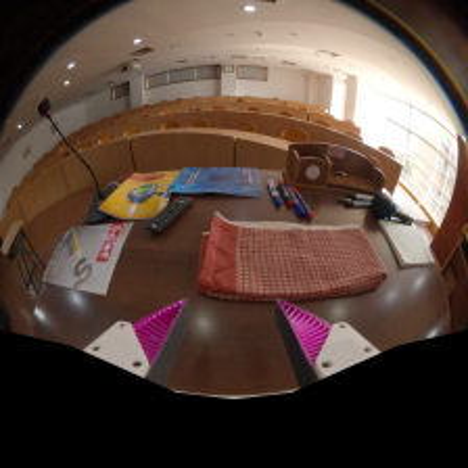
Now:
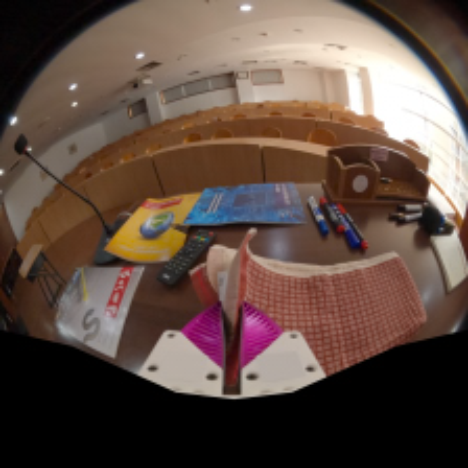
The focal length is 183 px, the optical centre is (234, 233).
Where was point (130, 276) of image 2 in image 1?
[121, 229]
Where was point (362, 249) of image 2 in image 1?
[308, 218]
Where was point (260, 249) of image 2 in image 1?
[226, 212]
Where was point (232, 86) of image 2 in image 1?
[216, 78]
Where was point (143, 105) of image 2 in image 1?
[126, 88]
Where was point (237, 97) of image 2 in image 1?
[218, 89]
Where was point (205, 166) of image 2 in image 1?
[179, 152]
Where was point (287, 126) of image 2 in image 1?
[262, 122]
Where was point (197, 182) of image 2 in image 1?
[169, 167]
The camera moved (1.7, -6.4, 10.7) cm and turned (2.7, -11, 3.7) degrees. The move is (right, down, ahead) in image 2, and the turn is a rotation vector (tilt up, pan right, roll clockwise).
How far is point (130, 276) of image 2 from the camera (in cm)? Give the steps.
In image 1: (121, 229)
Lens distortion: too large to triangulate
Estimated depth ~ 33.4 cm
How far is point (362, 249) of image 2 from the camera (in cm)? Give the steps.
In image 1: (308, 218)
Lens distortion: too large to triangulate
Estimated depth ~ 29.0 cm
